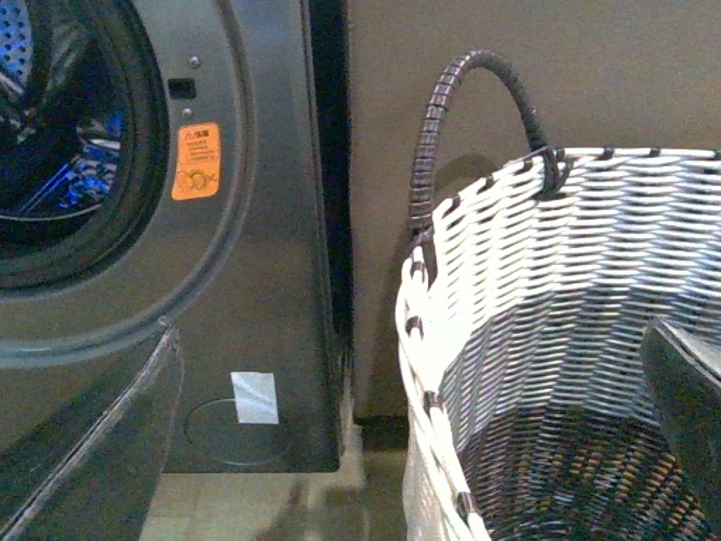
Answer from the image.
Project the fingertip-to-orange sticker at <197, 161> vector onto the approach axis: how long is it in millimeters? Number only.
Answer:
303
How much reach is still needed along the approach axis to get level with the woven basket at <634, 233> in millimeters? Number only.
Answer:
268
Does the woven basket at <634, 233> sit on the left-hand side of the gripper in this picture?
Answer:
No
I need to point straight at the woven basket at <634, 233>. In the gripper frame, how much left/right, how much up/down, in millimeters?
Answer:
196 to the right, 148 down
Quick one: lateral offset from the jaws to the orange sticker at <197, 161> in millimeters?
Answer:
124 to the left
